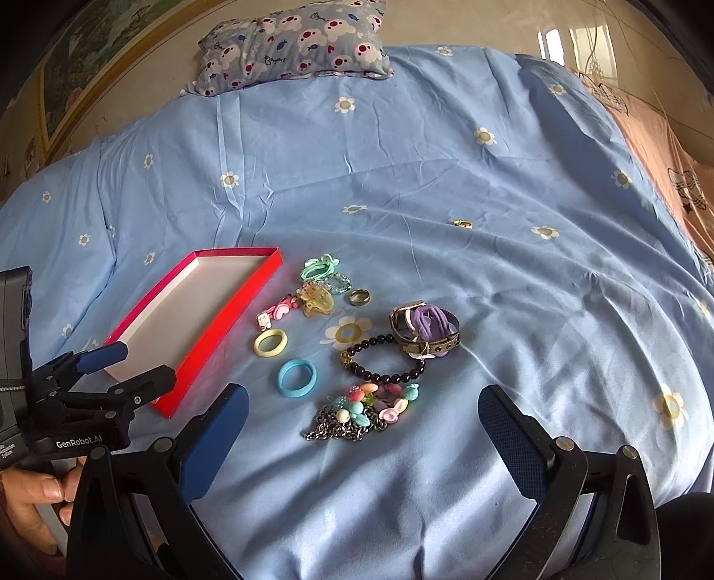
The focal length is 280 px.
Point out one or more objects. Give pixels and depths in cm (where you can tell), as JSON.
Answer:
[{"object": "charm bracelet", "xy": [371, 404]}, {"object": "dark bead bracelet", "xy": [384, 362]}, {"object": "metal ring", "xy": [359, 297]}, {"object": "watch", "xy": [430, 347], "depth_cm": 21.1}, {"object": "blue daisy-print bed", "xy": [446, 156], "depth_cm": 49.6}, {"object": "tiny gold ring", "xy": [463, 224]}]

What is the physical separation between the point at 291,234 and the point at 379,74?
1.496 ft

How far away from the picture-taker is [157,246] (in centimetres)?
59.8

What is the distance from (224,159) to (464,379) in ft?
2.232

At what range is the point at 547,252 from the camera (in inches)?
10.74

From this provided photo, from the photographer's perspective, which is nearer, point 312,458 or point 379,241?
point 312,458

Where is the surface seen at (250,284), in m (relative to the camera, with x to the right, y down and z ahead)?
(-0.147, -0.029, 0.339)

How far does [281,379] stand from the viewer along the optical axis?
0.220 metres

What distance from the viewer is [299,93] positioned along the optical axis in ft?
1.651

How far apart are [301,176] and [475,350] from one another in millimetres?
531

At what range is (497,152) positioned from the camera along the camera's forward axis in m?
0.457

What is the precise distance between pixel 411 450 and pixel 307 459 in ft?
0.231

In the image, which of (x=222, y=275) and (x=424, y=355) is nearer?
(x=424, y=355)

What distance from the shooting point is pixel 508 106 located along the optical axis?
17.82 inches

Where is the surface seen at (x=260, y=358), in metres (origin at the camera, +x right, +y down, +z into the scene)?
(-0.100, 0.051, 0.251)

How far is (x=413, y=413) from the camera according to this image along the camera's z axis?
0.176 m

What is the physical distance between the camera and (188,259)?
1.441ft

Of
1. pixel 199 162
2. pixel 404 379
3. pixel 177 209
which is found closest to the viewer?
pixel 404 379
